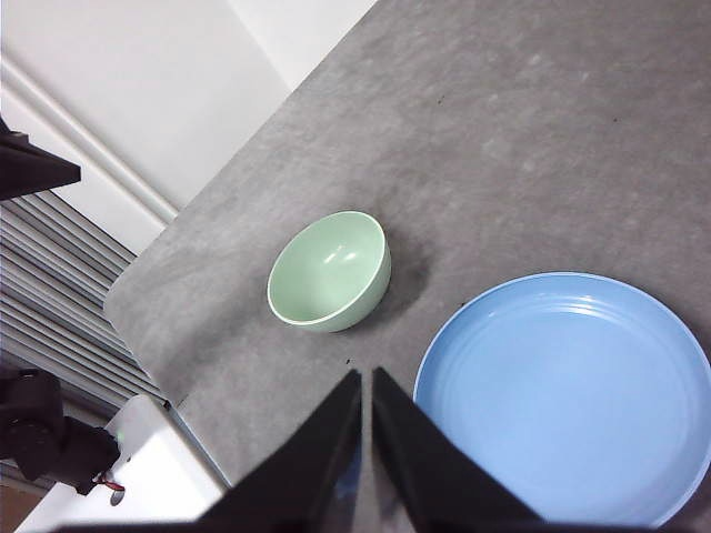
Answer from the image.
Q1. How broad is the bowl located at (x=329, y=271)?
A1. The real-world width of the bowl located at (x=329, y=271) is close to 13.2 centimetres.

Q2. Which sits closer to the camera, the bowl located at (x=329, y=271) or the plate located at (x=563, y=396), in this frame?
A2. Of the plate located at (x=563, y=396) and the bowl located at (x=329, y=271), the one nearer the lens is the plate.

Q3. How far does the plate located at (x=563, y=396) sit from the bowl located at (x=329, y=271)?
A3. The distance of the bowl located at (x=329, y=271) from the plate located at (x=563, y=396) is about 28.5 centimetres.

